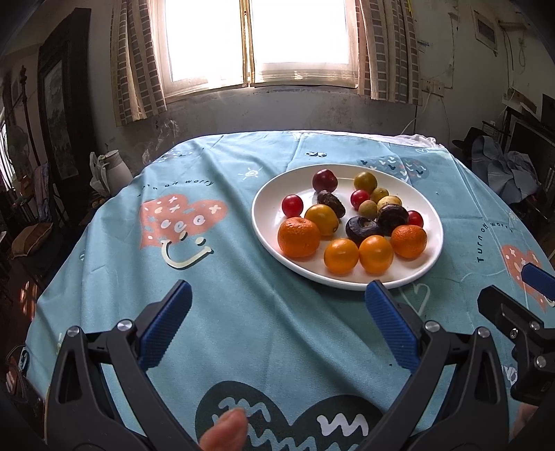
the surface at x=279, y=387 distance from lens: 13.1 centimeters
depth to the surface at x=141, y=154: 109.2 centimeters
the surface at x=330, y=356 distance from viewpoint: 14.7 centimeters
